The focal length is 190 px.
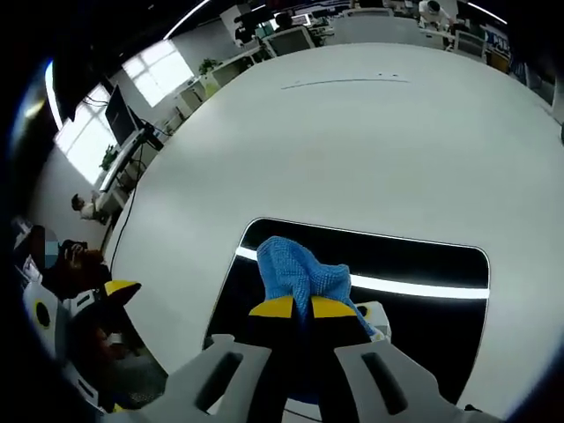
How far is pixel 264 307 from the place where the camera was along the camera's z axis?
0.289 ft

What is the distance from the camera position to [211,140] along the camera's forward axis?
1.182 feet

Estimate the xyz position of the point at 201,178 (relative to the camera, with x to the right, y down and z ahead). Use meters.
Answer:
(-0.153, -0.062, 0.286)

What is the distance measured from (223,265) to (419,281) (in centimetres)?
18.2

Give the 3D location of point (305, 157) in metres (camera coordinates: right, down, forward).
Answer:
(0.018, -0.071, 0.222)

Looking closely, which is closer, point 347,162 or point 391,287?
point 391,287

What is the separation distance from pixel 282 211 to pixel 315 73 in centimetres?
44.1

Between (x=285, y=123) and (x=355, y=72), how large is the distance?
0.867 ft

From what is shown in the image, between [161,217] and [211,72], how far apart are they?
12.008ft

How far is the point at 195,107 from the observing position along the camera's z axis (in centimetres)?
334.6

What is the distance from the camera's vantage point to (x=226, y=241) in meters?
0.196

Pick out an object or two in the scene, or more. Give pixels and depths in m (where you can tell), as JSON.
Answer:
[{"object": "cloth", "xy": [295, 269], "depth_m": 0.110}, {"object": "mirror", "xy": [423, 304]}]

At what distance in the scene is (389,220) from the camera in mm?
145

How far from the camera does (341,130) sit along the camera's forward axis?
0.227m

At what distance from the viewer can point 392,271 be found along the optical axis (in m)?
0.119

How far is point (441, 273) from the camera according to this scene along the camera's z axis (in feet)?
0.332

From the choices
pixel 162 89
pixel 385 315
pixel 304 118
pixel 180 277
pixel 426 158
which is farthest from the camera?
pixel 162 89

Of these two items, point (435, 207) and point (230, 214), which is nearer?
point (435, 207)
